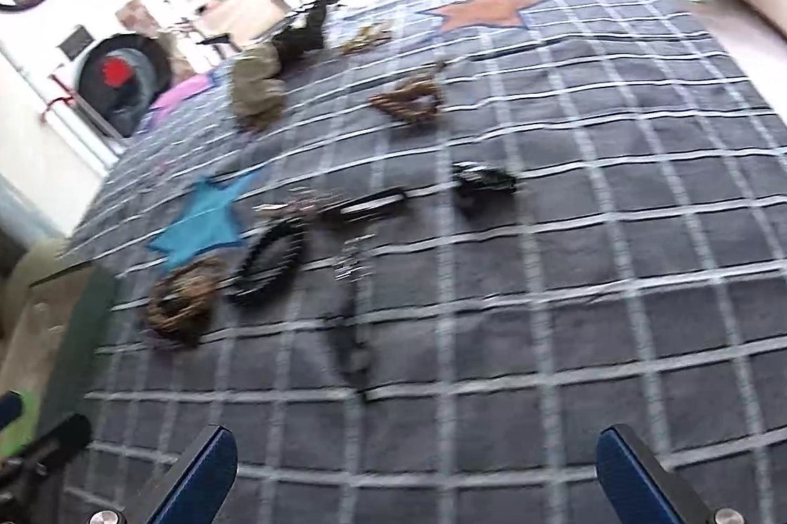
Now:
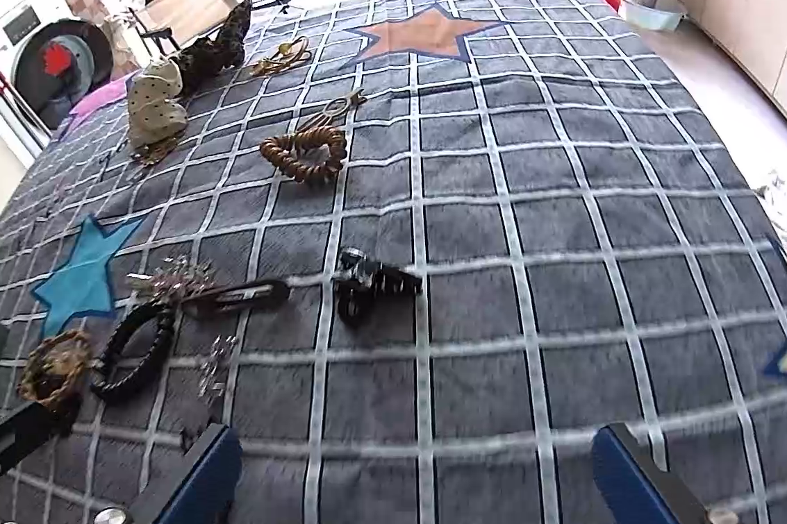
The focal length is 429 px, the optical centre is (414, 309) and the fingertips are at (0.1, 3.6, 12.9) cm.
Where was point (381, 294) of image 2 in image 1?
[491, 191]
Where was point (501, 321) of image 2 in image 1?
[586, 204]
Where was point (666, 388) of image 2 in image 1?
[721, 246]
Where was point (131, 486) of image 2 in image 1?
[268, 370]
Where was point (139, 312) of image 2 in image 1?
[275, 231]
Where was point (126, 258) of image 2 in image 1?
[249, 199]
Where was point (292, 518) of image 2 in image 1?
[429, 365]
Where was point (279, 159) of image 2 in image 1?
[389, 109]
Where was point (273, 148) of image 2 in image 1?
[380, 101]
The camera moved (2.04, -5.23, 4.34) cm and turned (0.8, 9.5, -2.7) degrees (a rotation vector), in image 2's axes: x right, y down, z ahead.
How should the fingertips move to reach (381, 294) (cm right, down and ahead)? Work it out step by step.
In image 1: (491, 191)
Lens distortion: small
Without the rotation = (491, 191) rotated by (-0.8, -9.5, 2.7) degrees = (424, 201)
Parallax in y = 201 − 294 = -93 px
Pixels from centre = 201 − 309 = -108 px
Depth = (focal length × move down − pixels from centre × move ahead) / parallax = (429 × (-5.23) − (-108) × 4.34) / (-93) = (-2243.67 − (-468.72)) / (-93) = -1774.95 / (-93) = 19.1 cm
Right of the camera = (x − centre x) × depth / focal length = (381 − 414) × 19.1 / 429 = -1.5 cm
Down from the camera = (y − centre y) × depth / focal length = (294 − 309) × 19.1 / 429 = -0.7 cm
From the fingertips = (right, down, depth) − fingertips = (-1.5, -0.7, 19.1) − (0.1, 3.6, 12.9) = (-1.6, -4.3, 6.2) cm
Would closing now pinch that exact spot? no
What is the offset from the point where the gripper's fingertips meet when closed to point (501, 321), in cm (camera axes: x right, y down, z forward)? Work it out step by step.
In image 1: (586, 204)
Lens distortion: too large to triangulate
Estimated depth ≈ 17.2 cm
Right of the camera = (x − centre x) × depth / focal length = (501 − 414) × 17.2 / 429 = 3.5 cm
Down from the camera = (y − centre y) × depth / focal length = (321 − 309) × 17.2 / 429 = 0.5 cm
From the fingertips = (right, down, depth) − fingertips = (3.5, 0.5, 17.2) − (0.1, 3.6, 12.9) = (3.4, -3.1, 4.3) cm
Would closing now pinch that exact spot? no
